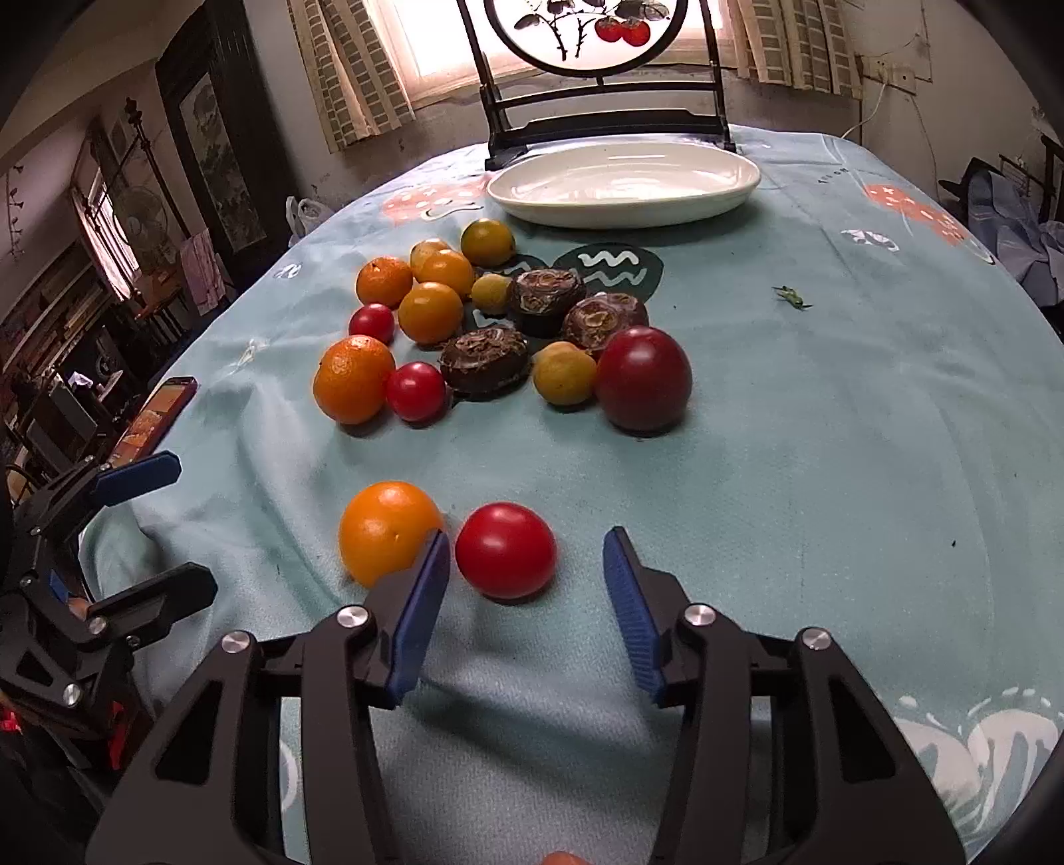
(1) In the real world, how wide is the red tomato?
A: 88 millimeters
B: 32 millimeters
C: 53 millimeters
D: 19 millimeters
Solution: B
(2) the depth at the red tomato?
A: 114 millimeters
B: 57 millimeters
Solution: A
